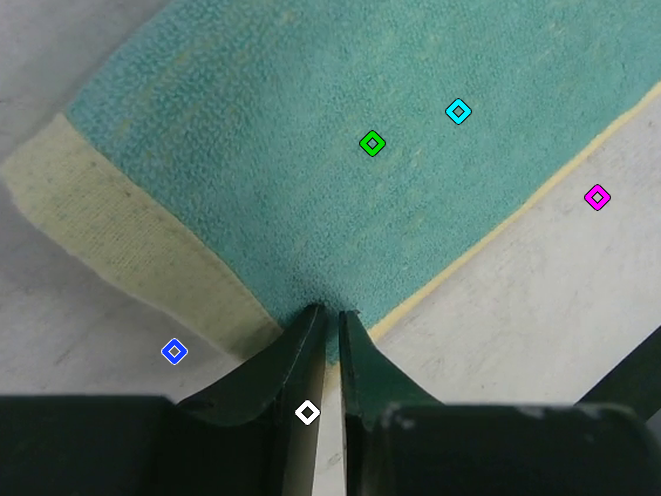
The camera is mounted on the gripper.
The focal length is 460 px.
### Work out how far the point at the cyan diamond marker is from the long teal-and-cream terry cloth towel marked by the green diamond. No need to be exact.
0.03 meters.

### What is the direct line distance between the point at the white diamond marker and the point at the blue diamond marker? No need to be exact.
0.04 meters.

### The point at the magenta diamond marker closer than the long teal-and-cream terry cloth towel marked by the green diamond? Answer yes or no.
No.

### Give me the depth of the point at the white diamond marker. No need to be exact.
0.12 meters.

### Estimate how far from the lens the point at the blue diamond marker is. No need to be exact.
0.13 meters.

